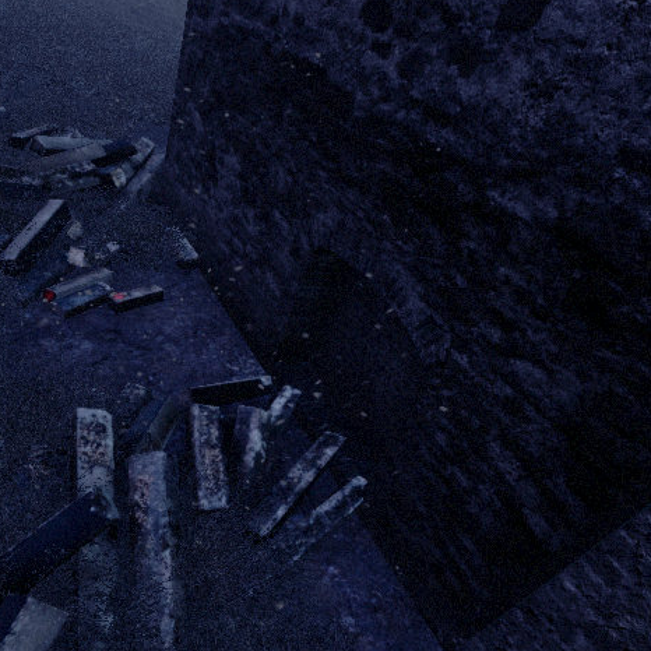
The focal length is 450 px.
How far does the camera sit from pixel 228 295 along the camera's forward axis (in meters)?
4.67

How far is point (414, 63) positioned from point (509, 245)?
3.89 feet

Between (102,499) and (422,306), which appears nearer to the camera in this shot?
(102,499)

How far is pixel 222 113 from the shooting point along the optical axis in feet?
14.6

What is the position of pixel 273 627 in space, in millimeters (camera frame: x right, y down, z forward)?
(-258, 1480, 2092)

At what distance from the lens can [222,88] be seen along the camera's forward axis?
14.5 feet

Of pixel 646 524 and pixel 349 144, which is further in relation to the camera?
pixel 349 144

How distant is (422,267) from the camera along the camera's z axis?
2.60 m

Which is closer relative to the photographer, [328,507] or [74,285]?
[328,507]

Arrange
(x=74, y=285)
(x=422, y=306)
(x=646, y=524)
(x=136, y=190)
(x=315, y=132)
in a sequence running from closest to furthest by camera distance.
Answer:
(x=646, y=524) → (x=422, y=306) → (x=315, y=132) → (x=74, y=285) → (x=136, y=190)

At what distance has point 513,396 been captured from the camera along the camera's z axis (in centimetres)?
221

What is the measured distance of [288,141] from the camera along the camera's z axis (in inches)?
141

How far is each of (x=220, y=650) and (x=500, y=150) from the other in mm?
2606

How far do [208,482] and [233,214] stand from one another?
274 centimetres

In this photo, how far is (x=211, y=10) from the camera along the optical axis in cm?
456

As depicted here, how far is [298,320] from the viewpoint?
3.84 m

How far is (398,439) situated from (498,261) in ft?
4.12

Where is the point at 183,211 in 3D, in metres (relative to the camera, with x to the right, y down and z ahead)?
(-1.74, -1.38, 5.48)

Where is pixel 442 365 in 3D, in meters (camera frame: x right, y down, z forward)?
(0.65, 0.23, 2.53)

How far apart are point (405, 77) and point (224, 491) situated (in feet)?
8.48

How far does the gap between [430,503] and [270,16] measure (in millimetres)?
3808

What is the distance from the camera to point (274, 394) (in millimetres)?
3883

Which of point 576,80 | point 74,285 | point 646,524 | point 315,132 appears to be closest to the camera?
point 646,524
